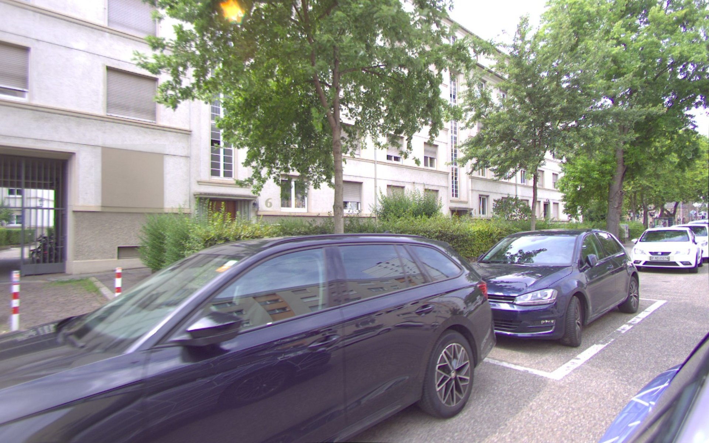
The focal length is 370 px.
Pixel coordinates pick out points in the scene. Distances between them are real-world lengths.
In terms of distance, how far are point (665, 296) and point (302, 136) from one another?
9135 mm

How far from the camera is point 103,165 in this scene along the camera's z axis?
12.4 m

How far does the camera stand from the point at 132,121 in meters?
13.0

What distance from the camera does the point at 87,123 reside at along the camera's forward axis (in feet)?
40.0

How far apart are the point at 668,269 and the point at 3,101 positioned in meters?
21.3

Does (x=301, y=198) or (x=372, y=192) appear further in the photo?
(x=372, y=192)

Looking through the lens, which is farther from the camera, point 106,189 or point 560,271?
point 106,189

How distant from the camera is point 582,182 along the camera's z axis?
24.4 m

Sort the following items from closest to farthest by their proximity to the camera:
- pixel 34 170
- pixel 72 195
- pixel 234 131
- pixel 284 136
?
pixel 284 136 < pixel 234 131 < pixel 72 195 < pixel 34 170

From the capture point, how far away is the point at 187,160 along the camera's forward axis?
14.3 m

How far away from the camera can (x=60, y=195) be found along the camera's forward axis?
12.2 metres

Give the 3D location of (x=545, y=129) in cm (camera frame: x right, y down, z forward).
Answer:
(768, -332, 1435)

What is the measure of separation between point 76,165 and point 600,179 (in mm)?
29070

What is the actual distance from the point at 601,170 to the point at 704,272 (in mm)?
13529

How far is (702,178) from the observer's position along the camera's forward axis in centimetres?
6645

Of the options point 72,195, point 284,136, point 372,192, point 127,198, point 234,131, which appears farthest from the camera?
point 372,192

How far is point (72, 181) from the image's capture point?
1198 cm

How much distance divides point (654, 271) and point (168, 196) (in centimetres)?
1682

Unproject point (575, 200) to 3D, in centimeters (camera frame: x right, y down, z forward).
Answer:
(1563, -112, 2533)

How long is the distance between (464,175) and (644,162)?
10983mm

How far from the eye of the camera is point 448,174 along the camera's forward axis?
25.6 metres

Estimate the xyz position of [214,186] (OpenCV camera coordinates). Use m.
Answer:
(-5.55, -1.20, 15.03)
